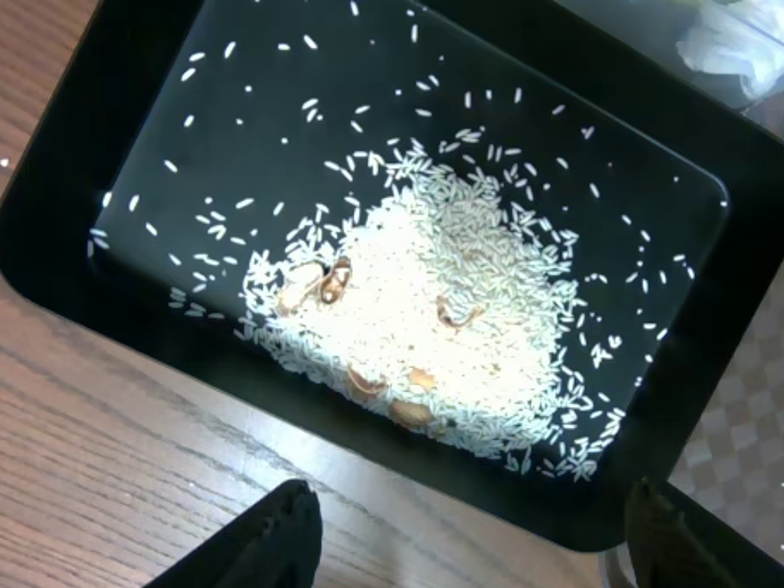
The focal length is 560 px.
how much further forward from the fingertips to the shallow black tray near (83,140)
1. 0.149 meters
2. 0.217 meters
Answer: 1.
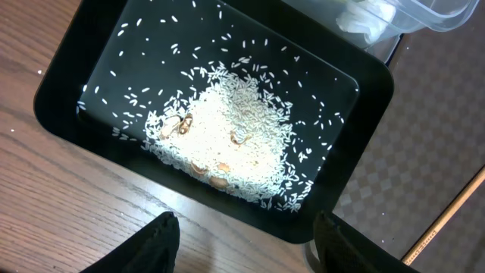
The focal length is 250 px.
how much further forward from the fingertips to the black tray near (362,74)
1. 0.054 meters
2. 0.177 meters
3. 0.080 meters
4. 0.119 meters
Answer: 2.
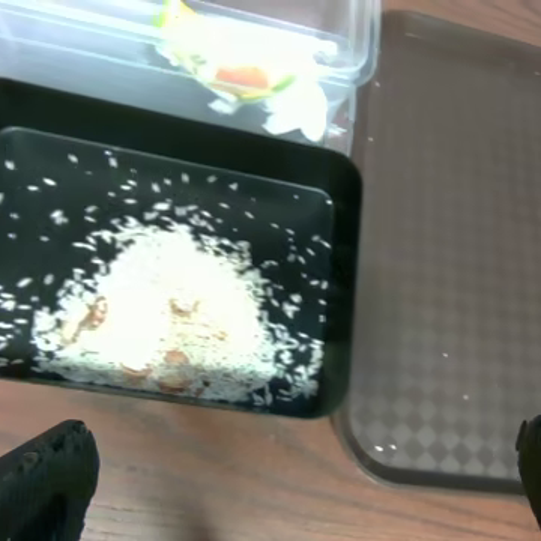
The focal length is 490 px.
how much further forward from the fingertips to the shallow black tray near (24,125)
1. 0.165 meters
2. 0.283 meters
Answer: 2.
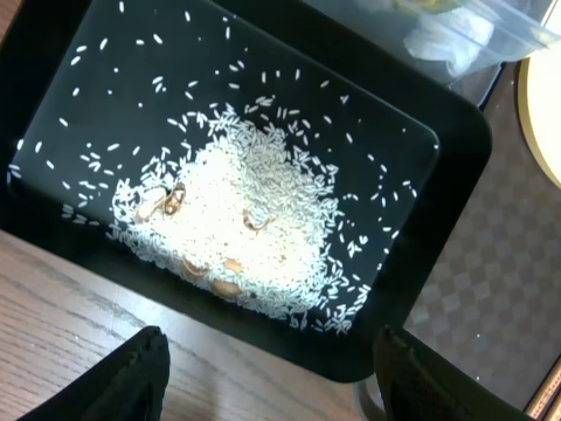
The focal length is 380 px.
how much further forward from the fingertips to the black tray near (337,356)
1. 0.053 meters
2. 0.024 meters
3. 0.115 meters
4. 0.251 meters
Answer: 3.
